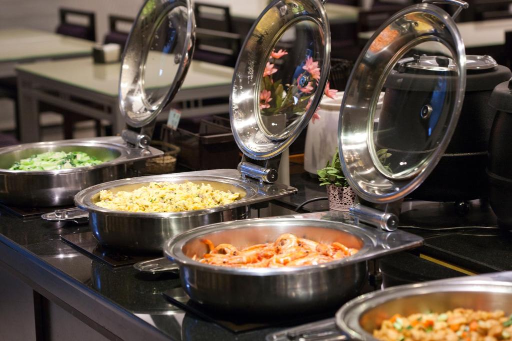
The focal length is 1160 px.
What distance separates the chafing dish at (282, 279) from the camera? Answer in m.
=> 2.261
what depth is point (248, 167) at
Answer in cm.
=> 286.8
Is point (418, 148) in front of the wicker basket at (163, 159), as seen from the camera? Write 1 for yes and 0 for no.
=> 1
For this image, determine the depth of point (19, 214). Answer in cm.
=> 301.0
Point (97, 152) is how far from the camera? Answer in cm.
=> 335.9
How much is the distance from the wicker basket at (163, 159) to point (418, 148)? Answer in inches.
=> 43.3
